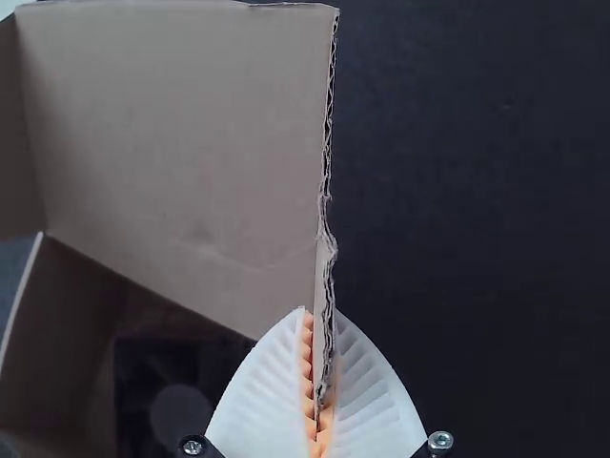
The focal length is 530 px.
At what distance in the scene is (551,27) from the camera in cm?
29.5

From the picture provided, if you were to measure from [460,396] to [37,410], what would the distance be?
255 millimetres

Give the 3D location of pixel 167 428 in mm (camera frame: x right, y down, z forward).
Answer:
(-85, 110, 279)

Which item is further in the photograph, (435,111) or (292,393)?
(435,111)

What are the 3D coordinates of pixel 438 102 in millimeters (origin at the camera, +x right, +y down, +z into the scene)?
(77, -84, 304)

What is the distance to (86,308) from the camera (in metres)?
0.306

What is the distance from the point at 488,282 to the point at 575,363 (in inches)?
2.68

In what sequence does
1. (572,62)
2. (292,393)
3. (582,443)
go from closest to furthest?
1. (292,393)
2. (582,443)
3. (572,62)

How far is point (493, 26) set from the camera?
30.8 centimetres

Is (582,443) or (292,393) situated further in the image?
(582,443)

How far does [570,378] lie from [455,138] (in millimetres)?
154

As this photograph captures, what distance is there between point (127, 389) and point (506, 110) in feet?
0.931

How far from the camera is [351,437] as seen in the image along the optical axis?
113mm

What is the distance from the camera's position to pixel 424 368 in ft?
0.867

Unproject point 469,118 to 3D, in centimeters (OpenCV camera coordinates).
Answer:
(9.4, -7.3, 29.5)

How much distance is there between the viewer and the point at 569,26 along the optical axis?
29.1cm

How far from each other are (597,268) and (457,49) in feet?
0.542

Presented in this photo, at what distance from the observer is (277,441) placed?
11.2 centimetres

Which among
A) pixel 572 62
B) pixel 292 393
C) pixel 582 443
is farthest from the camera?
pixel 572 62

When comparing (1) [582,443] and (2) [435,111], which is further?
(2) [435,111]

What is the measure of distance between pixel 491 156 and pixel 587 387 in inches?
5.66

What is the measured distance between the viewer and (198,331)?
0.956 feet

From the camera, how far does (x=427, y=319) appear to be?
0.890 ft
